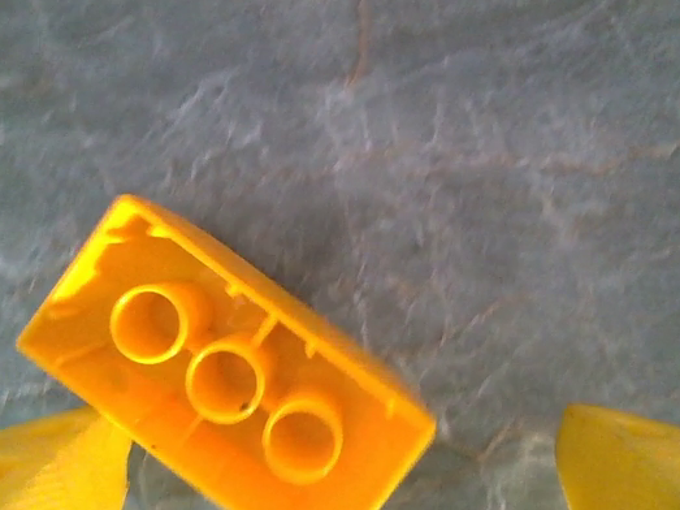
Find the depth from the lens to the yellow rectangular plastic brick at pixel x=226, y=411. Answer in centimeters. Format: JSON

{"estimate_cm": 8.5}

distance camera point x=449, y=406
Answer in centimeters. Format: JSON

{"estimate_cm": 10.4}

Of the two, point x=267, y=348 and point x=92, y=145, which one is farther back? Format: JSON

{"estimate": "point x=92, y=145"}

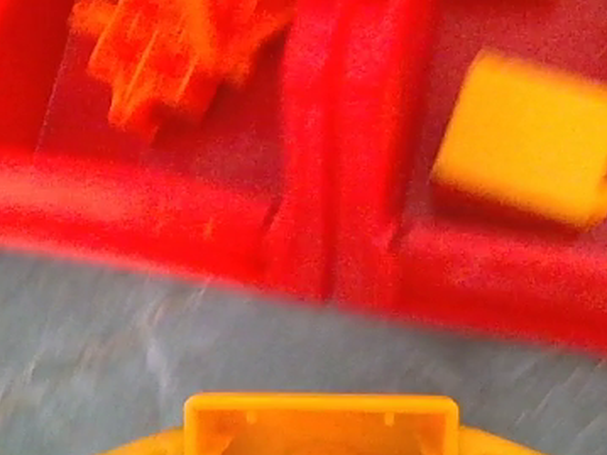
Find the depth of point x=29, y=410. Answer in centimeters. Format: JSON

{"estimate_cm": 20.5}

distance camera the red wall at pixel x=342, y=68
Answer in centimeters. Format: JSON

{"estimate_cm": 12.2}

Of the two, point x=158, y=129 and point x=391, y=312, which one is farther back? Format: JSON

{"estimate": "point x=158, y=129"}

